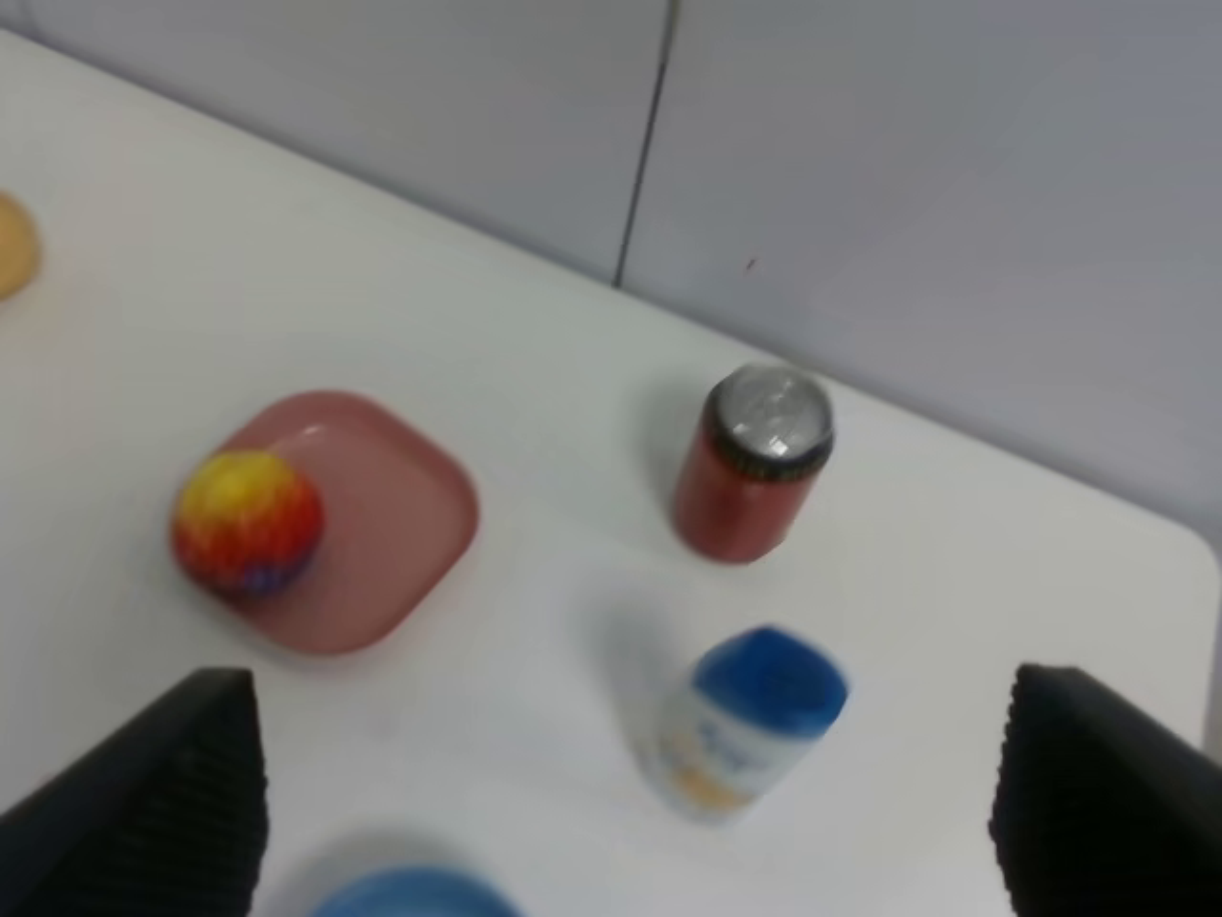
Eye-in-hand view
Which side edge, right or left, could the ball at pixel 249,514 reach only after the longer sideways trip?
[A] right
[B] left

A

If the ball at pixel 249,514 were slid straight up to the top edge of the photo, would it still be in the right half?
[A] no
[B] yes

A

